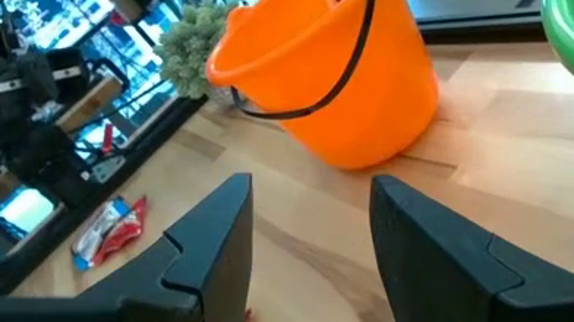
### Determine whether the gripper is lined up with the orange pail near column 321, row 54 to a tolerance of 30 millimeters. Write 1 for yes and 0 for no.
1

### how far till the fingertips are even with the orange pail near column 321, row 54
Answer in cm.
Approximately 19.4 centimeters

